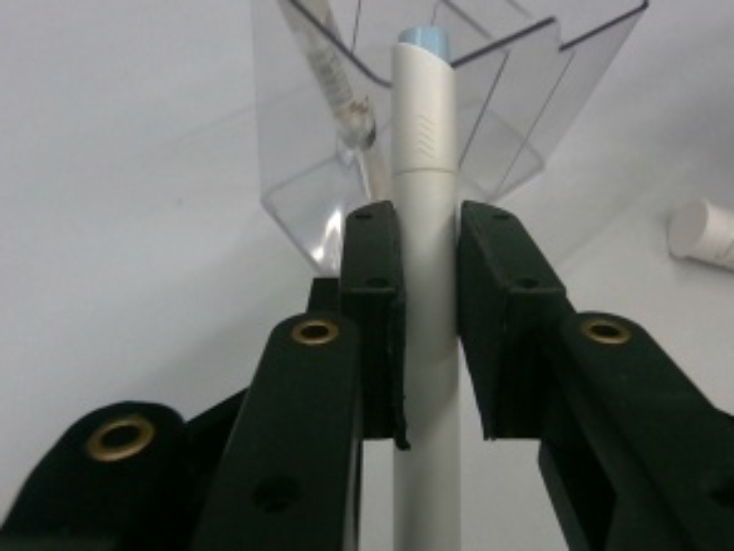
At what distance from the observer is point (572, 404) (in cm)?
6.9

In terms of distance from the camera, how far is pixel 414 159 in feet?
0.302

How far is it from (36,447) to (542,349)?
162 millimetres

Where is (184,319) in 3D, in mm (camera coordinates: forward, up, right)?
(197, -16, -65)

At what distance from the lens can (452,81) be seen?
3.78 inches

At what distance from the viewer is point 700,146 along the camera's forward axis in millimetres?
283

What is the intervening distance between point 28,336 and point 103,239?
0.142 ft

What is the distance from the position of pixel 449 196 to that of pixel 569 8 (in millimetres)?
157

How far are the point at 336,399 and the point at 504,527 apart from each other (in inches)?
5.51

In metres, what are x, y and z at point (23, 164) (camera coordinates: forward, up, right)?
(0.220, 0.044, -0.136)

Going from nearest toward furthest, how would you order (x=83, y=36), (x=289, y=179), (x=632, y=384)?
1. (x=632, y=384)
2. (x=289, y=179)
3. (x=83, y=36)

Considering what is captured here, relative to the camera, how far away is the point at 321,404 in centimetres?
6.2

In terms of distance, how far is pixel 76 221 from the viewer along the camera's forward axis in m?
0.210

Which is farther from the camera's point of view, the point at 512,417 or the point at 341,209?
the point at 341,209

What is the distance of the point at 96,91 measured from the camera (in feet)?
0.801

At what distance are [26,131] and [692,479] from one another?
25.9cm

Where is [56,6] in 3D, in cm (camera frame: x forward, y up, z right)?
(26.8, 13.1, -15.0)

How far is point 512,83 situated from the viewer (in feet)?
0.521

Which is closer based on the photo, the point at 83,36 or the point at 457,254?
the point at 457,254

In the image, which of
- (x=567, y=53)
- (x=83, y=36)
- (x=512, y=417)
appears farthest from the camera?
(x=83, y=36)

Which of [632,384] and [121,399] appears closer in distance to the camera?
[632,384]

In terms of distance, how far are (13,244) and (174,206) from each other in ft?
0.187

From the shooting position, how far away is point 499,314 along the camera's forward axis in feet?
0.259
